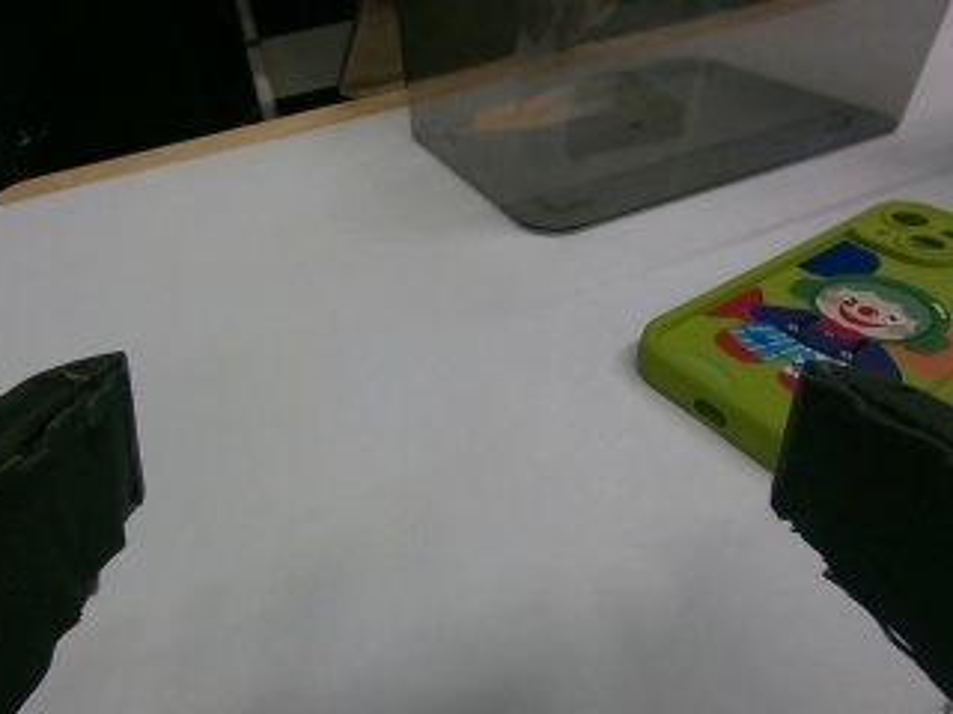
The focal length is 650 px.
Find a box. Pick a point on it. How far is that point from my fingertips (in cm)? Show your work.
Where the fingertips would meet: at (451, 400), depth ≈ 11.4 cm
Box: at (600, 108), depth ≈ 26.2 cm
Forward = object depth - fingertip depth = 26.2 - 11.4 = 14.8 cm
Right of the fingertips ≈ 7.3 cm
Down from the fingertips ≈ -10.9 cm
Total distance = sqrt(forward^2 + right^2 + down^2) = sqrt(14.8^2 + 7.3^2 + (-10.9)^2) = 19.8 cm
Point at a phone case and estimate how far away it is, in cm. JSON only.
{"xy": [894, 298], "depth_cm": 21.8}
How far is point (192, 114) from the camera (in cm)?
159.8
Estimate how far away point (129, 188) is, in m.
0.392
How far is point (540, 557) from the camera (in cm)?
17.2
